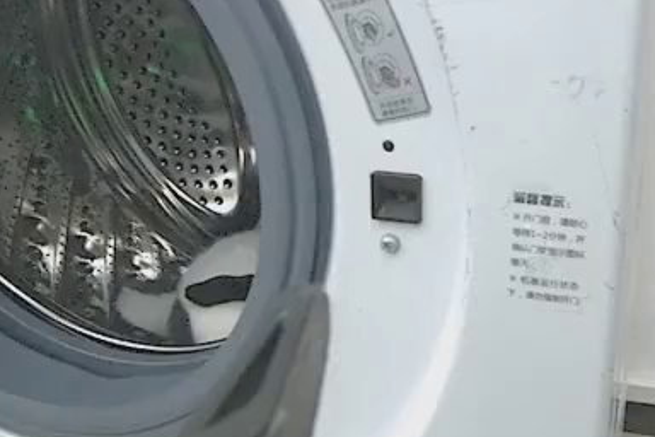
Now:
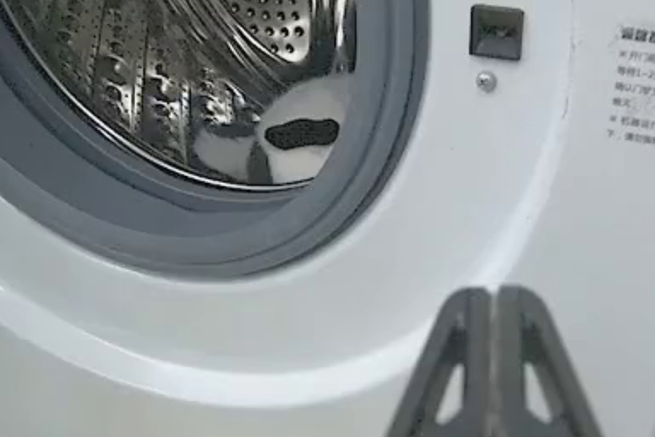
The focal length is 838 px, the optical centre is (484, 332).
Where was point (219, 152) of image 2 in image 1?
[141, 310]
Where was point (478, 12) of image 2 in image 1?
[378, 178]
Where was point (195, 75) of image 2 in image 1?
[121, 231]
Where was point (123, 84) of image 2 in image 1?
[45, 243]
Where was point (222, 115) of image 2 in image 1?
[149, 269]
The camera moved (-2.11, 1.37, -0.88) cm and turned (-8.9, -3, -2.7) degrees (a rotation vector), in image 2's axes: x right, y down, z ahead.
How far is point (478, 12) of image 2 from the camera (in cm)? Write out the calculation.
In image 1: (378, 178)
Lens distortion: small
With the camera's turn undone = (378, 178) rotated by (8.9, 3, 2.7) degrees = (430, 35)
Shift in x = 430 − 478 = -48 px
Pixels from centre = 430 − 484 = -54 px
Depth = (focal length × move right − pixels from centre × move ahead) / shift = (838 × (-2.11) − (-54) × (-0.88)) / (-48) = (-1768.18 − 47.52) / (-48) = -1815.7 / (-48) = 37.8 cm
